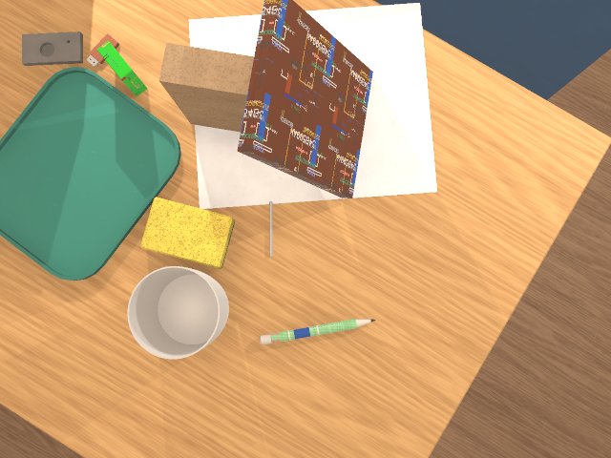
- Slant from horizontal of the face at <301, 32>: 60 deg
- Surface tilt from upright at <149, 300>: 3 deg
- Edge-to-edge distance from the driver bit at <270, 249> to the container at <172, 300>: 2.8 in
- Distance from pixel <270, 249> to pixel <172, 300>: 5.5 in
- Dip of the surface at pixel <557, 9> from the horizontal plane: 90 deg
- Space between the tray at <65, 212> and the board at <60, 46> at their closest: 0.3 in
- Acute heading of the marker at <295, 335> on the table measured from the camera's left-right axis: 10 deg
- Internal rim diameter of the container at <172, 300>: 3.8 in
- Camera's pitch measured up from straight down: 5 deg
